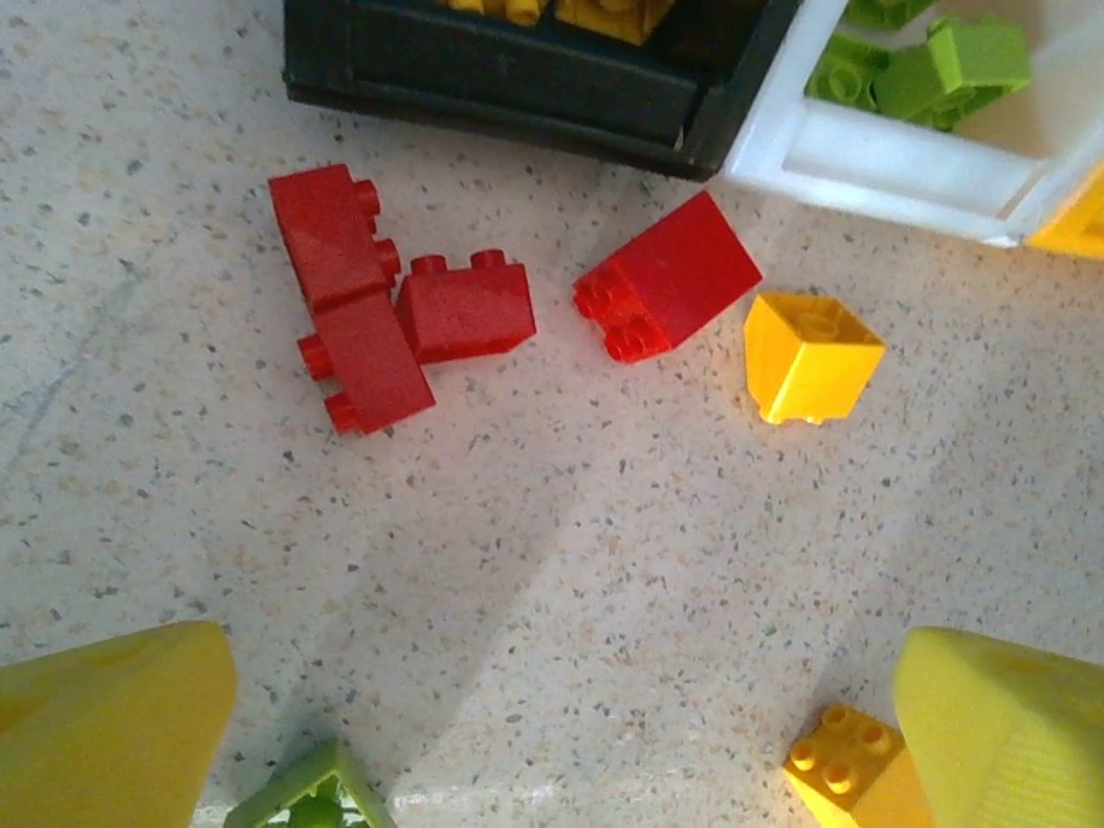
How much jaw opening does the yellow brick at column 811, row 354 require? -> approx. 4.2 cm
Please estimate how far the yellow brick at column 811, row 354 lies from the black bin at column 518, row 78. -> approx. 11.5 cm
